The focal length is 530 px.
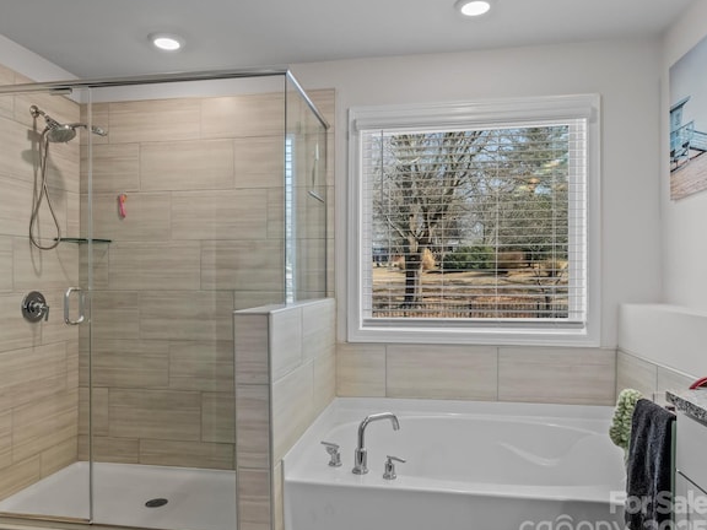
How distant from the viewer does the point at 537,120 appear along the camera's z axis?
114 inches

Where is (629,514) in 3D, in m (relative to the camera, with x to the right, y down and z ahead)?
(0.79, 0.72, 1.53)

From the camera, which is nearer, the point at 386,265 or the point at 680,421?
the point at 680,421

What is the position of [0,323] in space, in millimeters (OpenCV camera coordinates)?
(-1696, 280, 2496)

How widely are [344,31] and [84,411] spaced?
2278 millimetres

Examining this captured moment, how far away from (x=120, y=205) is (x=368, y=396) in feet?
5.49

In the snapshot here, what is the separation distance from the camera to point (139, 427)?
2.51 meters

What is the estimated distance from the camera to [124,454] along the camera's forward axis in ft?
8.17

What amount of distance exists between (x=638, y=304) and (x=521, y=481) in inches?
42.5

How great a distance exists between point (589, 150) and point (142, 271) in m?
2.38

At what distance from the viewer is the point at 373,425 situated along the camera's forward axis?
2766 mm

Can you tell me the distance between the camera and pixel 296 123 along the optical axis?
8.34ft

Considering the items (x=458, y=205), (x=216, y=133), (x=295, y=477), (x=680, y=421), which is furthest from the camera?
(x=458, y=205)

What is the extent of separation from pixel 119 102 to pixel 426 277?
1824 mm

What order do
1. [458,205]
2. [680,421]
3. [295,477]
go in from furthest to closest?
[458,205] > [295,477] > [680,421]

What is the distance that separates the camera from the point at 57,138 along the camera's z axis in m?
2.49

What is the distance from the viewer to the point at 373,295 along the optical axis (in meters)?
3.09

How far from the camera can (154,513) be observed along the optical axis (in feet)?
7.93

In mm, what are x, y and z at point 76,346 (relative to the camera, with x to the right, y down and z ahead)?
(-1335, 394, 2511)

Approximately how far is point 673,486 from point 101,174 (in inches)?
98.1

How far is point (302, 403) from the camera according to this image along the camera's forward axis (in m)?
2.37

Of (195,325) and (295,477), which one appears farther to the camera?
(195,325)

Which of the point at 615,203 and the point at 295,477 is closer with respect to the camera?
the point at 295,477
